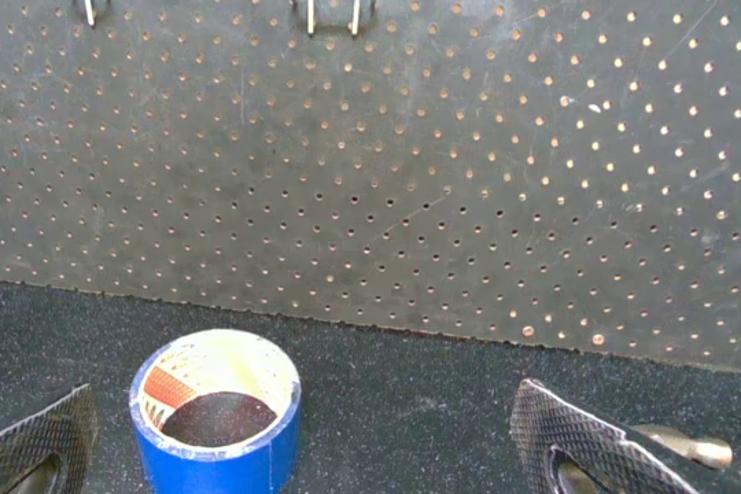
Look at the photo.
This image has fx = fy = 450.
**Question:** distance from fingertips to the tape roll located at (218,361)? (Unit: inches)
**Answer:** 7.6

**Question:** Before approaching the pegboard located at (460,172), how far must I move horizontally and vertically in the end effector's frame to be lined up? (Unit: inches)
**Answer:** right 4.0; down 1.0

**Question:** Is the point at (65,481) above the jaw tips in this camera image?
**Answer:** no

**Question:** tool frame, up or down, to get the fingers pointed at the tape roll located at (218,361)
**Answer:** down

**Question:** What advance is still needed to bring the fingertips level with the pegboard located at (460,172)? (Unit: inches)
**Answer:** 9.1

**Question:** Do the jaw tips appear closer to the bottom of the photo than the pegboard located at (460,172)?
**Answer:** yes

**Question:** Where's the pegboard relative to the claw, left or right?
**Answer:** right

